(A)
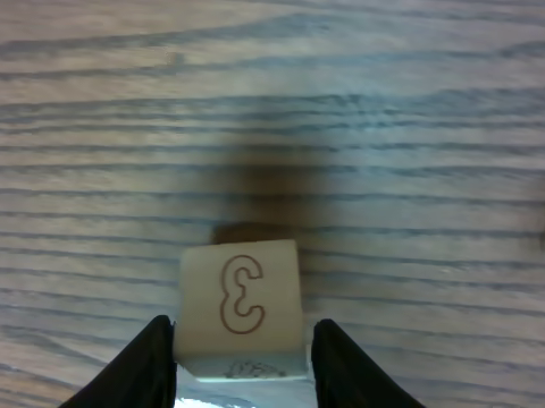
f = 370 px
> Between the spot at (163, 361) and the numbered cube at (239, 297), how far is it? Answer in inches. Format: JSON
{"estimate_in": 0.9}
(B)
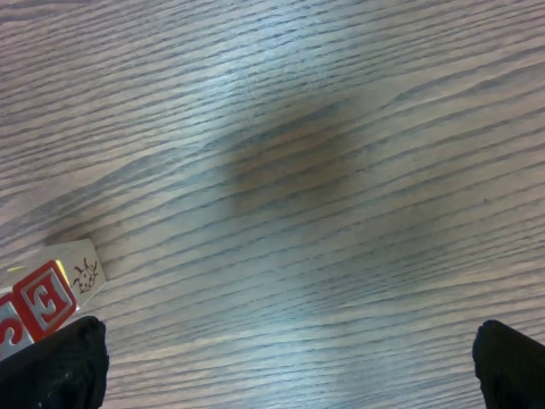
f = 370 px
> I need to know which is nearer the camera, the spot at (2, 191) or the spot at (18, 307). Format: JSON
{"estimate": "spot at (18, 307)"}
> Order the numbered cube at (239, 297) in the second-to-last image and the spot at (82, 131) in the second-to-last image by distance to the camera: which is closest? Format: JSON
{"estimate": "numbered cube at (239, 297) in the second-to-last image"}
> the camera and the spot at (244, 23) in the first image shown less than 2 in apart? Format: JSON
{"estimate": false}
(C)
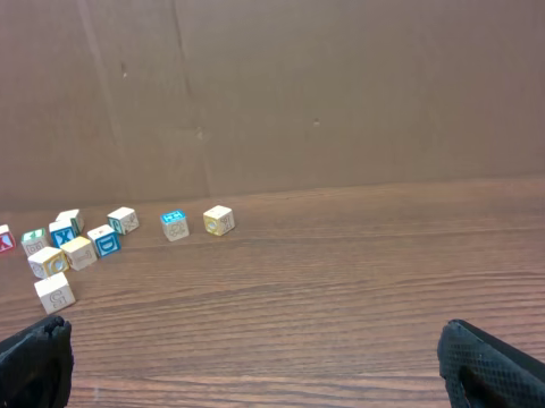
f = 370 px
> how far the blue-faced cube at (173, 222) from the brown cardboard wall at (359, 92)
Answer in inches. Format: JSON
{"estimate_in": 13.1}
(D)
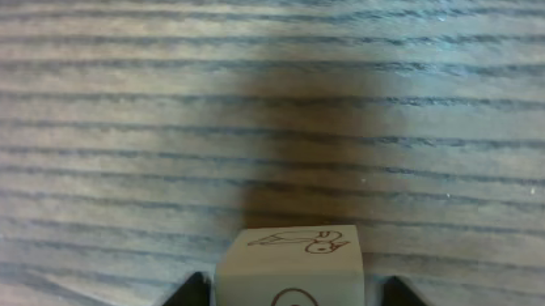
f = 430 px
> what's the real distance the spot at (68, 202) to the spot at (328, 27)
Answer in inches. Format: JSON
{"estimate_in": 3.4}
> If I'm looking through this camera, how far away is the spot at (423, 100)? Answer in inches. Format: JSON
{"estimate_in": 4.2}
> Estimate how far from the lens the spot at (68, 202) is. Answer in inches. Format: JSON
{"estimate_in": 4.9}
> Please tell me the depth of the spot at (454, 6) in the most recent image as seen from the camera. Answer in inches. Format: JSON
{"estimate_in": 4.0}
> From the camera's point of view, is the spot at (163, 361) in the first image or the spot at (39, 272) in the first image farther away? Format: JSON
{"estimate": "spot at (39, 272) in the first image"}
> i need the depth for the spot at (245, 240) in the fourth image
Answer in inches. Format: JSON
{"estimate_in": 3.9}
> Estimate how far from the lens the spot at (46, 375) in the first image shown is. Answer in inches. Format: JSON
{"estimate_in": 5.0}
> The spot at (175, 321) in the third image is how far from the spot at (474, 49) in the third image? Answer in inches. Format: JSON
{"estimate_in": 20.9}
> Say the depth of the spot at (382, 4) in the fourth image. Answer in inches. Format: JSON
{"estimate_in": 4.1}
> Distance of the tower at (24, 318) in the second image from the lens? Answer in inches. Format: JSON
{"estimate_in": 6.6}
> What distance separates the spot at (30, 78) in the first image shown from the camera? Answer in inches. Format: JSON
{"estimate_in": 4.7}
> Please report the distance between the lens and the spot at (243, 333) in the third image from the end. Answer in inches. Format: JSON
{"estimate_in": 9.3}
